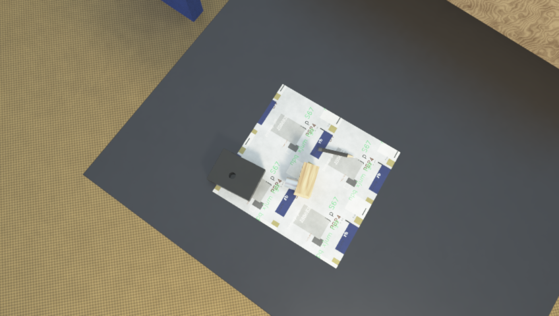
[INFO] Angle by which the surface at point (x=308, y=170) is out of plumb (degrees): 90°
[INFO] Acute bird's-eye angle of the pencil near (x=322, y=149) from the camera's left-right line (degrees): 13°
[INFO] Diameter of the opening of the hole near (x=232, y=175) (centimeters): 1.8 cm
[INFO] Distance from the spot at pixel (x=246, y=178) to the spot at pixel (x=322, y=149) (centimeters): 21.7 cm
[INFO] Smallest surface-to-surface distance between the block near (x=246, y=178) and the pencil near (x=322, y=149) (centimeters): 15.2 cm
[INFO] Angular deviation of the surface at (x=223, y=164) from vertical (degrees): 90°
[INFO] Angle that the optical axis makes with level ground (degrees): 78°
